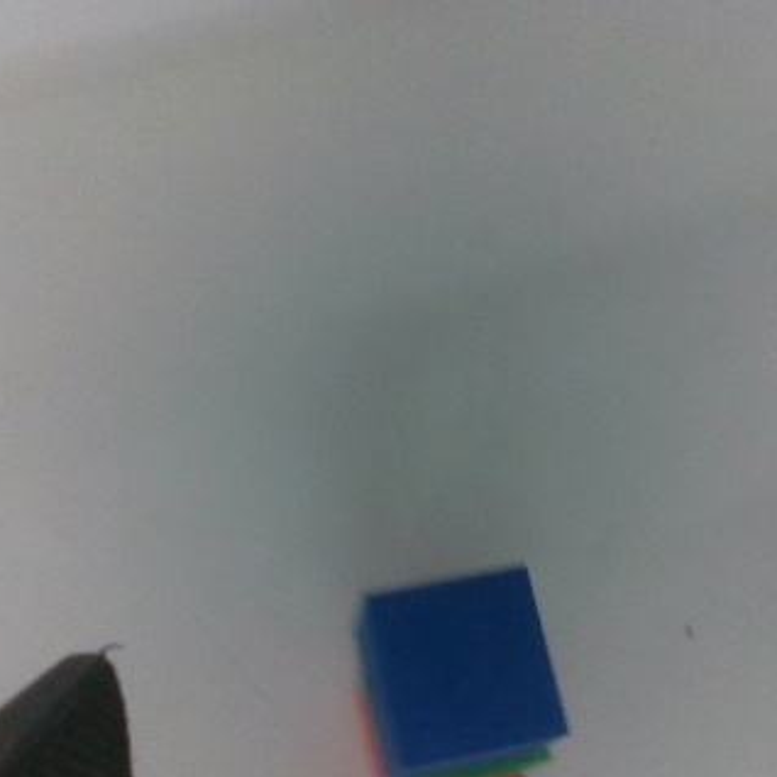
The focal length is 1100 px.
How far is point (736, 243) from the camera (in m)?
0.55
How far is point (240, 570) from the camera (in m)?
0.45
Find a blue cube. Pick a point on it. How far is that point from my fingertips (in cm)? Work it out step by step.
Where the fingertips would meet: at (466, 729), depth ≈ 11.9 cm
Blue cube: at (460, 675), depth ≈ 30.6 cm
Forward = object depth − fingertip depth = 30.6 − 11.9 = 18.7 cm
Right of the fingertips ≈ 0.5 cm
Down from the fingertips ≈ 3.4 cm
Distance = √(forward² + right² + down²) = √(18.7² + 0.5² + 3.4²) = 19.0 cm
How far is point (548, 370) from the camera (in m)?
0.51
